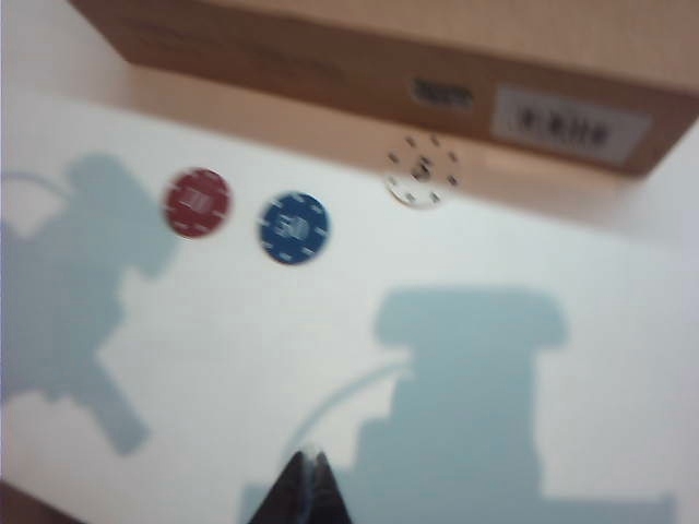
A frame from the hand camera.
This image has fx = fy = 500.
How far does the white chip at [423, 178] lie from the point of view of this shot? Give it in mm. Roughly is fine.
254 millimeters.

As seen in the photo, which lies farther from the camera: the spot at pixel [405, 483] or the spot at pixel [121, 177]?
The spot at pixel [121, 177].

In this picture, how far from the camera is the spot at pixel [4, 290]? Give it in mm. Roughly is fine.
285 millimeters.

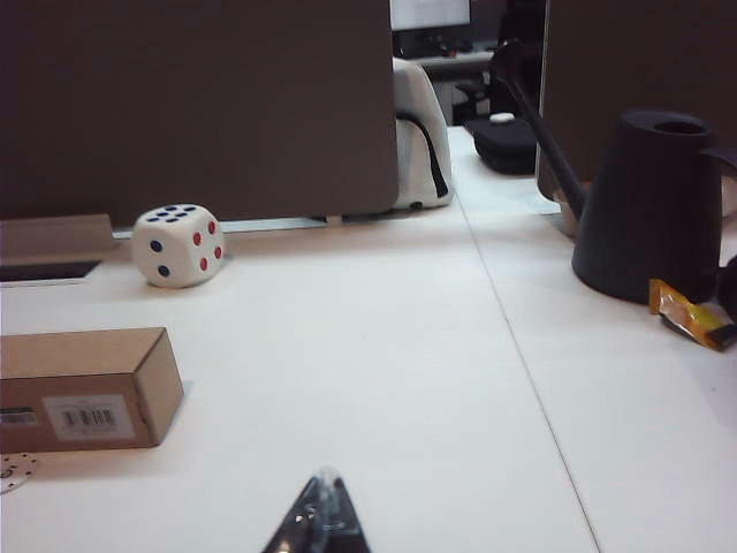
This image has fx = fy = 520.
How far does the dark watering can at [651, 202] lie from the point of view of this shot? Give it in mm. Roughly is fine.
511 millimeters.

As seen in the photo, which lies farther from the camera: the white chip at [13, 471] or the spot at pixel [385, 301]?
The spot at pixel [385, 301].

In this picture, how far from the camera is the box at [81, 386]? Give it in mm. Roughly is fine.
376 millimeters.

